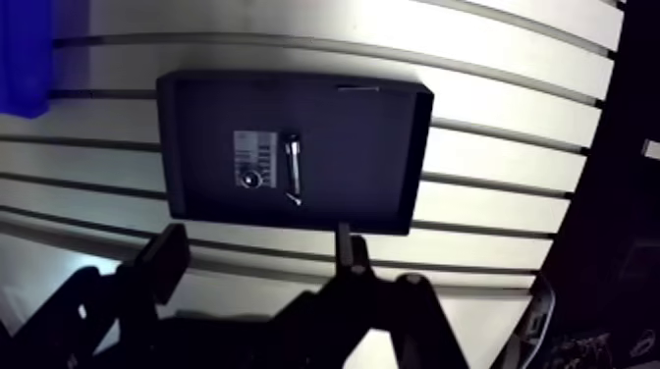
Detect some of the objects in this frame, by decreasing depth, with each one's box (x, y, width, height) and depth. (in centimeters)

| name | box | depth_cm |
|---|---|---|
| black tray | [157, 71, 276, 164] | 30.4 |
| blue plastic bin | [0, 0, 52, 118] | 21.9 |

